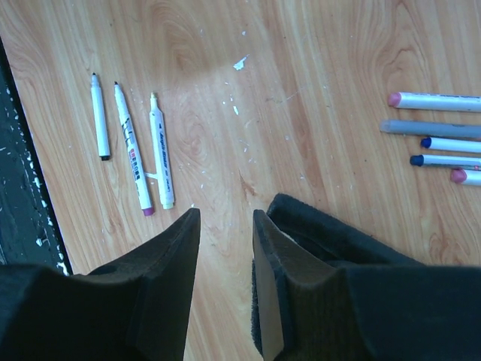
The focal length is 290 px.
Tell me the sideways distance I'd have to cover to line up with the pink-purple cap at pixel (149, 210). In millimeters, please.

81 mm left

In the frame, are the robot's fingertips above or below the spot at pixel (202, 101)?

below

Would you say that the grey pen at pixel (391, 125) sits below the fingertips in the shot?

no

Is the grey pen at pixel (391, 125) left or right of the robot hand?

right

